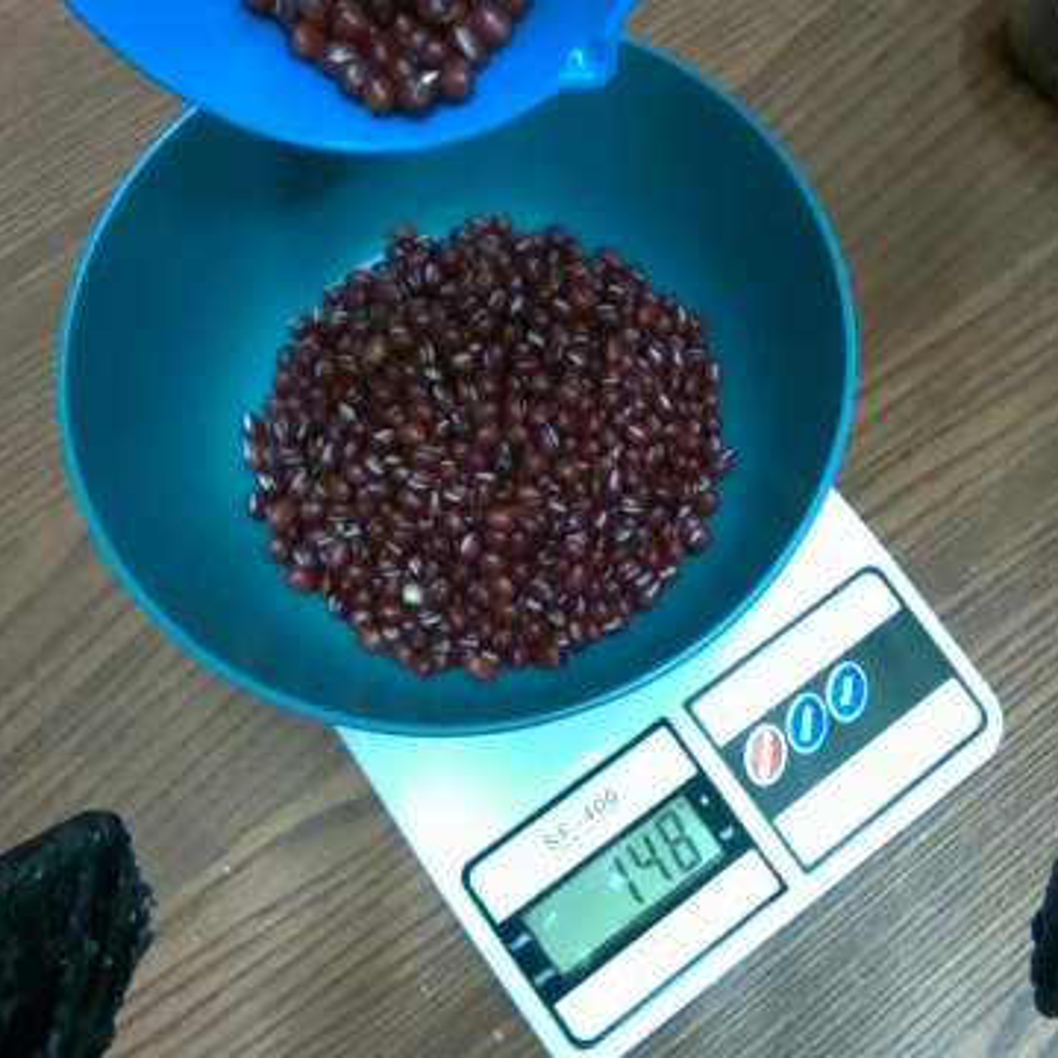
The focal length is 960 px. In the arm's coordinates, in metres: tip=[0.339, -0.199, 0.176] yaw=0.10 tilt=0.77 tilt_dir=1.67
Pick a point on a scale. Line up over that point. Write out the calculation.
Scale: at (844, 706)
Spot straight below the gripper: (600, 853)
Gap right in the picture ≈ 0.067 m
Gap up in the picture ≈ 0.038 m
Picture right, in the arm's axes = (cos(yaw), sin(yaw)) = (cos(0.10), sin(0.10)) = (0.995, 0.100)
Picture up, in the arm's axes = (-sin(yaw), cos(yaw)) = (-0.100, 0.995)
Move = gap right × picture right + gap up × picture up = 0.067 × (0.995, 0.100) + 0.038 × (-0.100, 0.995) = (0.063, 0.045) m
Target = tip + move = (0.339, -0.199) + (0.063, 0.045) = (0.402, -0.154) m
Distance to move = √(0.063² + 0.045²) = 0.077 m
Lined up to begin with (within 0.02 m)? 0.077 ≥ 0.02, so no
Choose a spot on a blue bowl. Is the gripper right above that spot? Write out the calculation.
Blue bowl: at (168, 351)
Spot straight below the gripper: (600, 853)
Gap right in the picture ≈ -0.106 m
Gap up in the picture ≈ 0.114 m
Picture right, in the arm's axes = (cos(yaw), sin(yaw)) = (cos(0.10), sin(0.10)) = (0.995, 0.100)
Picture up, in the arm's axes = (-sin(yaw), cos(yaw)) = (-0.100, 0.995)
Move = gap right × picture right + gap up × picture up = -0.106 × (0.995, 0.100) + 0.114 × (-0.100, 0.995) = (-0.117, 0.103) m
Target = tip + move = (0.339, -0.199) + (-0.117, 0.103) = (0.222, -0.096) m
Distance to move = √((-0.117)² + 0.103²) = 0.156 m
Lined up (within 0.02 m)? 0.156 ≥ 0.02, so no
